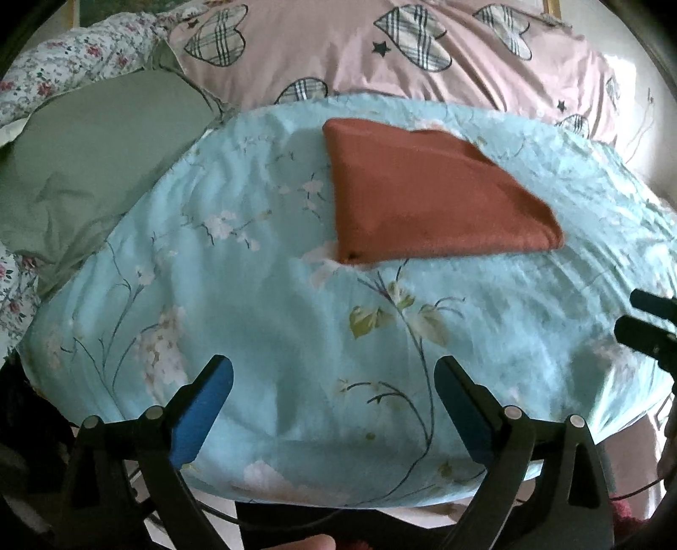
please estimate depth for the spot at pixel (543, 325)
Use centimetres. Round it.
16 cm
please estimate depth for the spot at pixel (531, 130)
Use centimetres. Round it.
44 cm
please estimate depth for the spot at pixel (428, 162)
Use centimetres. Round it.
27 cm
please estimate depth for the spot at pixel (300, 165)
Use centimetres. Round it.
35 cm
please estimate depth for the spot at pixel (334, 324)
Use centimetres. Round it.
18 cm
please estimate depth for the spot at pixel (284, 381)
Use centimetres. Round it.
15 cm
